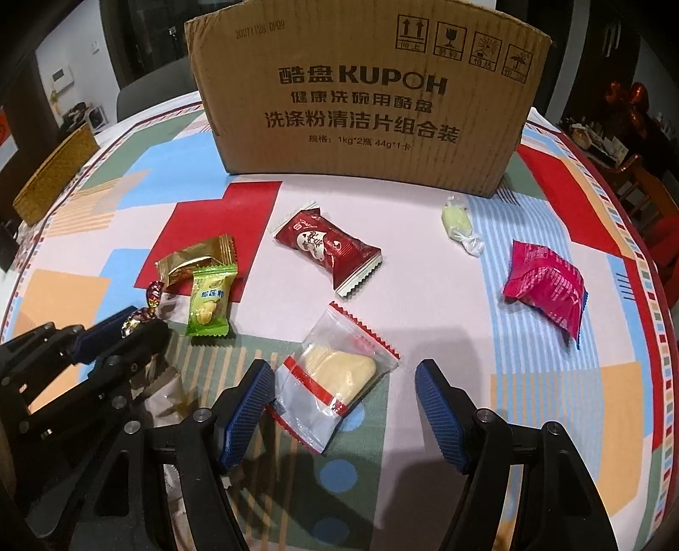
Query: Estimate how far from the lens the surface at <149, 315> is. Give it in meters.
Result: I'd estimate 0.123 m.
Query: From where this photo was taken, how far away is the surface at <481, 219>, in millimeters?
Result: Depth: 172 mm.
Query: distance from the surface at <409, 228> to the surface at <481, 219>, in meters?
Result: It's about 0.061 m.
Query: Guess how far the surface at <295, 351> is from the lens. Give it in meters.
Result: Its depth is about 0.121 m.
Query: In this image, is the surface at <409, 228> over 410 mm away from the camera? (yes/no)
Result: no
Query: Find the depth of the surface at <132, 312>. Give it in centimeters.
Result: 12.3 cm.
